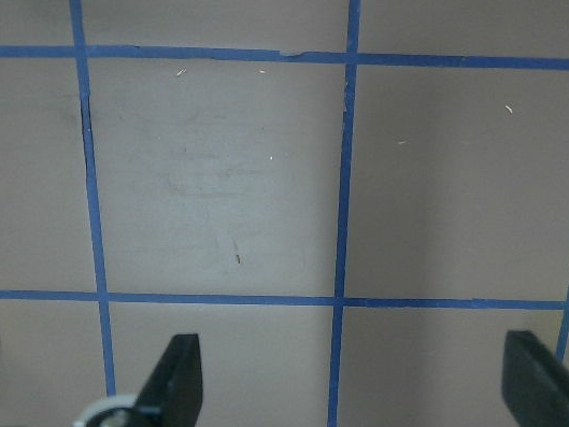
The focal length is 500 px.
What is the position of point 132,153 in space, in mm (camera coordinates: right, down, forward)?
(-141, -56, 480)

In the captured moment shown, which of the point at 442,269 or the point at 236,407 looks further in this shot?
the point at 236,407

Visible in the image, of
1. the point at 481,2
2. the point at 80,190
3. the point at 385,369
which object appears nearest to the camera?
the point at 481,2

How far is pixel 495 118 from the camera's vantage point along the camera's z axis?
456 millimetres

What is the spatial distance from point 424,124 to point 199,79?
0.209 metres

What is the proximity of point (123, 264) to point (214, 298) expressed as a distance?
97 millimetres

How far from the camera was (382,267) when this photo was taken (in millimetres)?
501

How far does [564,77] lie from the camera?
0.443 meters

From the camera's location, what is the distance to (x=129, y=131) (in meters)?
0.475

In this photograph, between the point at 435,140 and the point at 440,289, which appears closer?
the point at 435,140

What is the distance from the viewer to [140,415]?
10.7 centimetres

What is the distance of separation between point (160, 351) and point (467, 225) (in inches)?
13.46

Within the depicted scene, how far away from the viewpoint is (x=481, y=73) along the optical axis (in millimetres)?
446

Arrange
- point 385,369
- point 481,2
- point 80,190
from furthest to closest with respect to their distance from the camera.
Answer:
point 385,369
point 80,190
point 481,2

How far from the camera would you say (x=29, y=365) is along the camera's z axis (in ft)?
1.802

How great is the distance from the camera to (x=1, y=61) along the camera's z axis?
0.462 m

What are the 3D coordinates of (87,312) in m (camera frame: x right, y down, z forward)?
(-0.202, 0.102, 0.529)

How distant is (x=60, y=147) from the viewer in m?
0.481

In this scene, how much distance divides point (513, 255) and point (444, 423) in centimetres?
20.7

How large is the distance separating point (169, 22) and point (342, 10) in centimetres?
15.1

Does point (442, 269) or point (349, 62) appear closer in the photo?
point (349, 62)

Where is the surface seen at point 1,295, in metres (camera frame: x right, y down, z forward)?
(-0.287, 0.083, 0.527)

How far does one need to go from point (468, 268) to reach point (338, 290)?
134 millimetres
